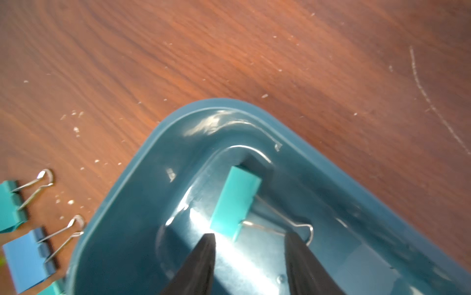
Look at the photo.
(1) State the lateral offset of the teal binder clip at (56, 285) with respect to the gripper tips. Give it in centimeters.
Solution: About 19.8 centimeters left.
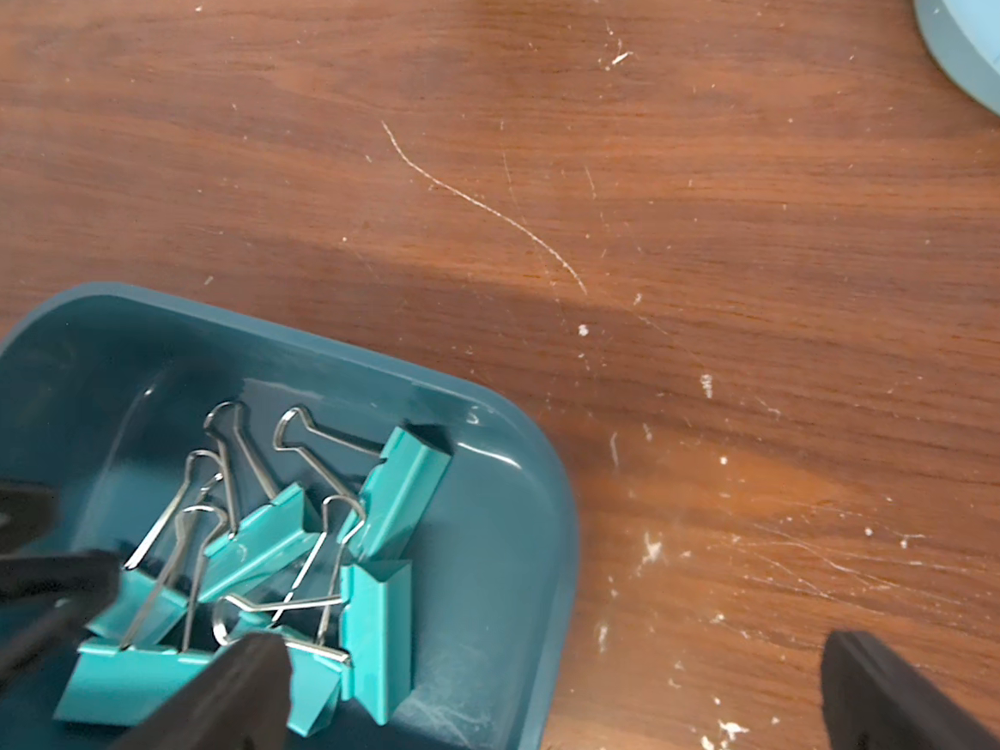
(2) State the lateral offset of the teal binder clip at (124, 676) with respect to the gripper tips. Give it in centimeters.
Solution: About 16.4 centimeters left.
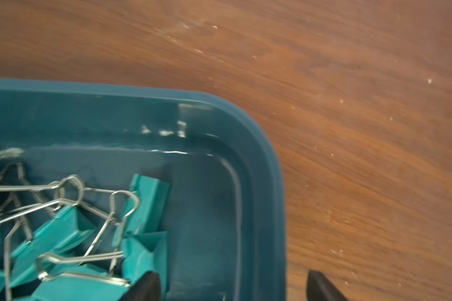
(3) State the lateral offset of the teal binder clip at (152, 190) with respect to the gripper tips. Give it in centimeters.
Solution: About 5.7 centimeters left.
